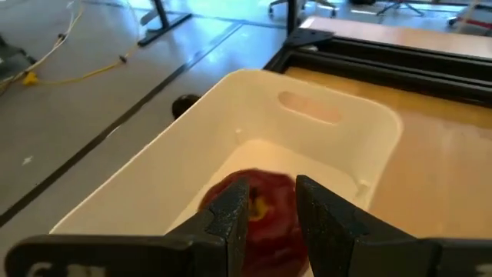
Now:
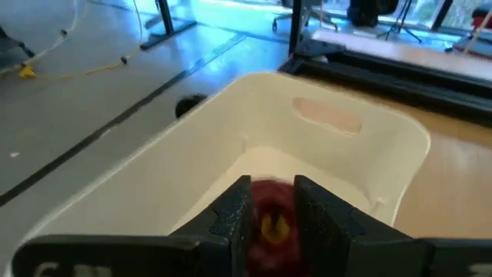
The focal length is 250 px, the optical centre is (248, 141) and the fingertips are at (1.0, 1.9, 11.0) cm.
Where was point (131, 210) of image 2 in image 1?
[133, 209]
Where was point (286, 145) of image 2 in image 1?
[276, 136]
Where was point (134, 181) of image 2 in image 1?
[135, 183]
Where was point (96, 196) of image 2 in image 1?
[100, 199]
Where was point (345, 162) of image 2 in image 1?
[330, 150]
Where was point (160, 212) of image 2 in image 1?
[160, 210]
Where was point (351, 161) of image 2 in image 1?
[335, 148]
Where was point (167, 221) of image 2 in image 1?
[167, 217]
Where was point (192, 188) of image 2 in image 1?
[190, 183]
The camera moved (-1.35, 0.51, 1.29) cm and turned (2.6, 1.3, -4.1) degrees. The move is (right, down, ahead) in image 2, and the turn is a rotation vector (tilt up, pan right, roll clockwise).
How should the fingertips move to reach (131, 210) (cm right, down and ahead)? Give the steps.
In image 1: (133, 209)
Lens distortion: small
With the camera's turn undone = (133, 209) rotated by (-2.6, -1.3, 4.1) degrees = (119, 213)
Shift in x = 119 - 131 = -12 px
Pixels from centre = 119 - 248 = -129 px
Depth = (focal length · move right - pixels from centre · move ahead) / shift = (250 · (-1.35) - (-129) · 1.29) / (-12) = (-337.5 - (-166.41)) / (-12) = -171.09 / (-12) = 14.3 cm
Right of the camera = (x - centre x) · depth / focal length = (131 - 248) · 14.3 / 250 = -6.7 cm
Down from the camera = (y - centre y) · depth / focal length = (210 - 141) · 14.3 / 250 = 3.9 cm
Offset = (right, down, depth) - fingertips = (-6.7, 3.9, 14.3) - (1.0, 1.9, 11.0) = (-7.7, 2.0, 3.3) cm
If I closed now, would that point be between the fingertips? no
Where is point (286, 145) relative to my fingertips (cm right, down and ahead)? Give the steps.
In image 1: (276, 136)
Lens distortion: small
With the camera's turn undone = (276, 136) rotated by (-2.6, -1.3, 4.1) degrees = (270, 149)
Shift in x = 270 - 286 = -16 px
Pixels from centre = 270 - 248 = 22 px
Depth = (focal length · move right - pixels from centre · move ahead) / shift = (250 · (-1.35) - 22 · 1.29) / (-16) = (-337.5 - 28.38) / (-16) = -365.88 / (-16) = 22.9 cm
Right of the camera = (x - centre x) · depth / focal length = (286 - 248) · 22.9 / 250 = 3.5 cm
Down from the camera = (y - centre y) · depth / focal length = (145 - 141) · 22.9 / 250 = 0.4 cm
Offset = (right, down, depth) - fingertips = (3.5, 0.4, 22.9) - (1.0, 1.9, 11.0) = (2.5, -1.5, 11.9) cm
If I closed now, would that point be between the fingertips? no
